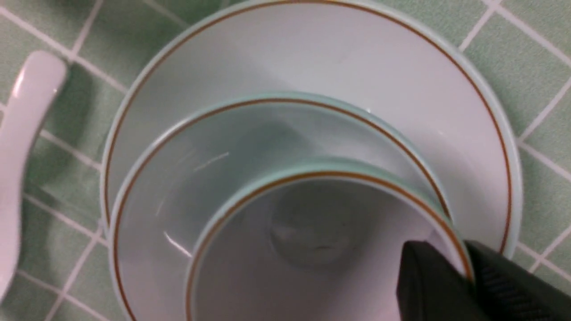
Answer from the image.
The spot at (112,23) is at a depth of 7.1in.
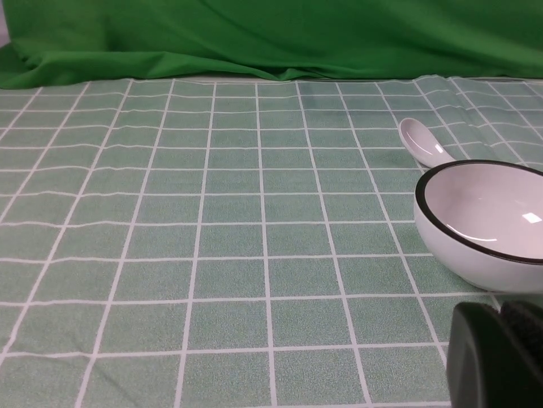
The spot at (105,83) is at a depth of 23.6in.
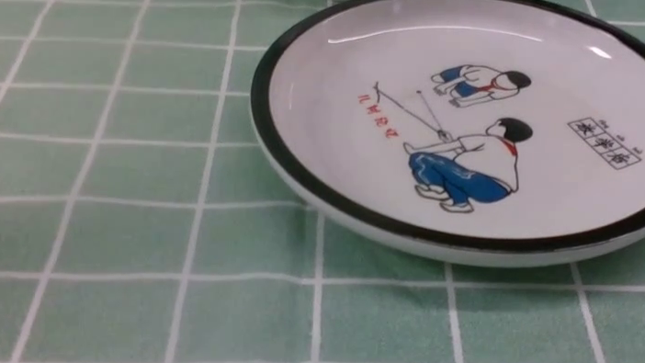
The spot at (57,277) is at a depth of 12.1in.
